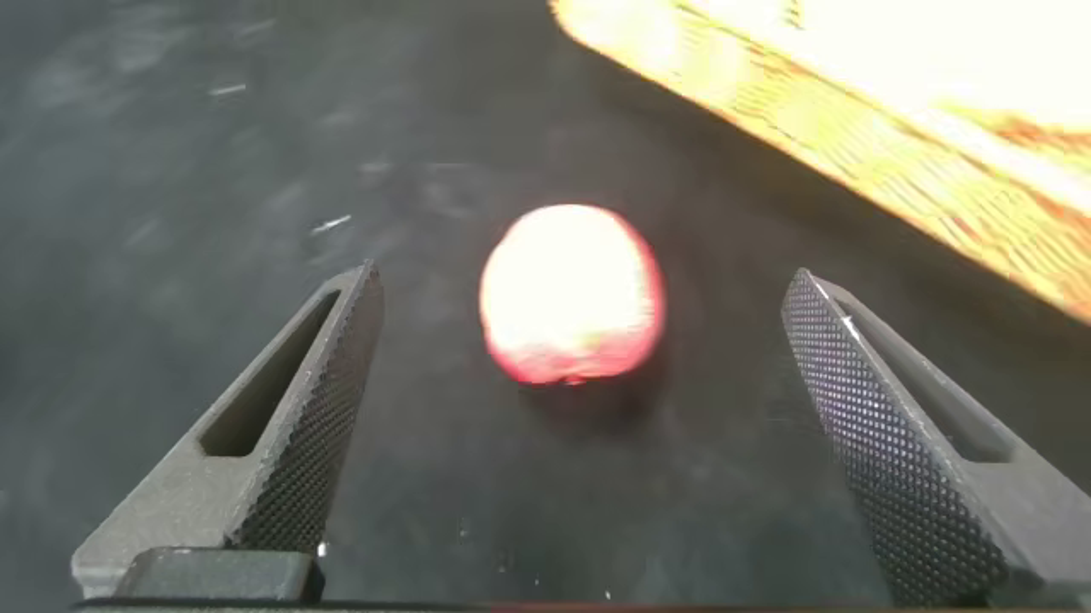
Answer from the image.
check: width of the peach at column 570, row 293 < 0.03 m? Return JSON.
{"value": false}
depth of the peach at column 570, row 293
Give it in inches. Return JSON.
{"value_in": 7.6}
